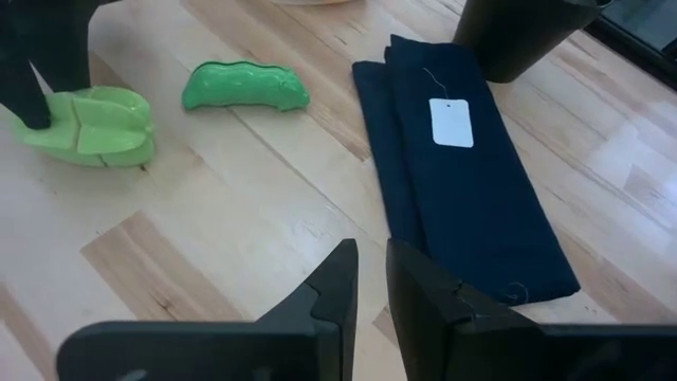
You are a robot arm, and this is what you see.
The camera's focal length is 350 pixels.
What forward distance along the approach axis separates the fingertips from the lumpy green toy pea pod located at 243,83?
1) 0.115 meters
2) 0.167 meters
2)
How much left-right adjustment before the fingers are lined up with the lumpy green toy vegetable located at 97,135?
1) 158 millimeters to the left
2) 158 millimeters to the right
1)
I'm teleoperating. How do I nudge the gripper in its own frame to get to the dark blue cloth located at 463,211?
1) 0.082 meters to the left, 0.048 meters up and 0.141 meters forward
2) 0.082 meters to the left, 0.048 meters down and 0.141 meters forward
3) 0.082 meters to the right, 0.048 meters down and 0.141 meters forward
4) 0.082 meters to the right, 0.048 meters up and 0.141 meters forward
3)
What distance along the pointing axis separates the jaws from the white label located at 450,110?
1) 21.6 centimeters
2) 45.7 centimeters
1)
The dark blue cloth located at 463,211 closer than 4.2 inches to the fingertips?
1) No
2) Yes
1)
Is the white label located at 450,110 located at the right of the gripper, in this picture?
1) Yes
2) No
1)
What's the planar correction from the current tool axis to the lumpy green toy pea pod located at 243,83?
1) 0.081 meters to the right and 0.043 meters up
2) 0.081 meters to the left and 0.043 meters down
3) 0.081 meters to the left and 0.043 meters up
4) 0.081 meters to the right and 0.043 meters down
3)
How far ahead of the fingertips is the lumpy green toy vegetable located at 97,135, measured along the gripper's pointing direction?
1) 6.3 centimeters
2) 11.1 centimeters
2)
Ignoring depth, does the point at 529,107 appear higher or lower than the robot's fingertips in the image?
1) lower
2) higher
2)
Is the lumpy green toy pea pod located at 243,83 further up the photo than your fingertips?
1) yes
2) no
1)
